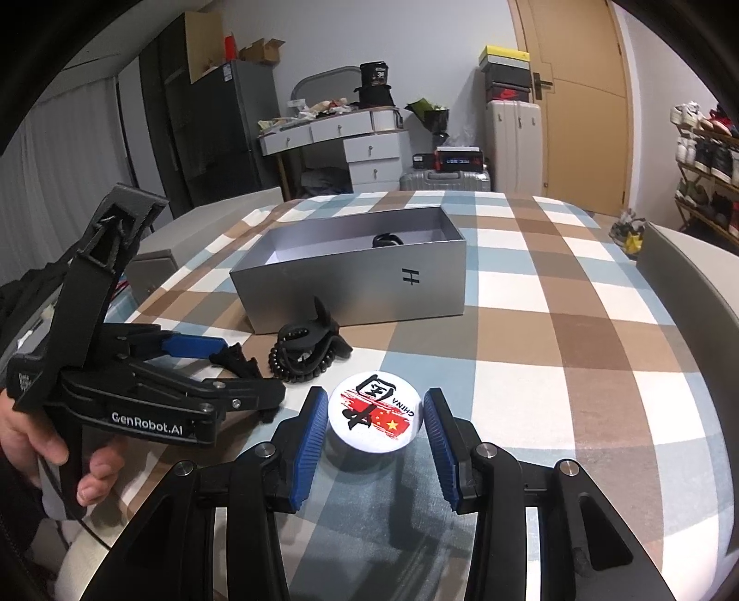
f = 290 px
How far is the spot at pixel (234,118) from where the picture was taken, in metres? It's about 1.422 m away.
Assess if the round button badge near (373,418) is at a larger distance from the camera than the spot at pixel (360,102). no
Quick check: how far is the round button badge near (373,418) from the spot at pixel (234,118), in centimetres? approx 219.1 cm
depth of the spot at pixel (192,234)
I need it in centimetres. Maybe 44.9 cm.
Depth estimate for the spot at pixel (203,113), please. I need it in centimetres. Roughly 142.2 cm.
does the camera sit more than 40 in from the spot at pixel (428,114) yes
